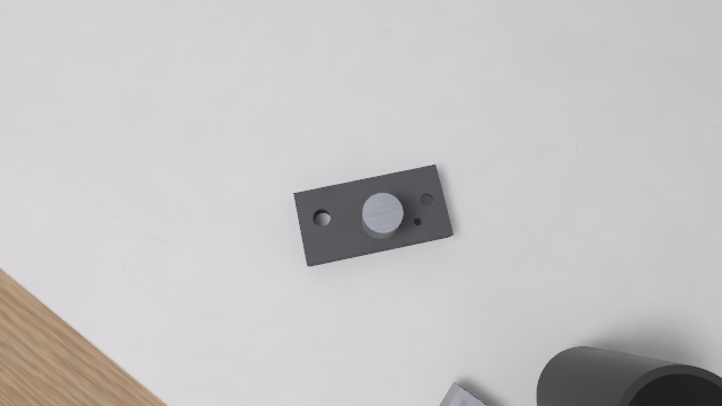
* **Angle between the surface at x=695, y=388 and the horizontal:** 90 deg
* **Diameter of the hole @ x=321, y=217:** 1.3 centimetres
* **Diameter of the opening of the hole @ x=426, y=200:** 1.0 centimetres
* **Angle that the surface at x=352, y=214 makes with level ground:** 0 deg
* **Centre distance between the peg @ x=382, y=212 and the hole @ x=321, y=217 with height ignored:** 4.4 centimetres
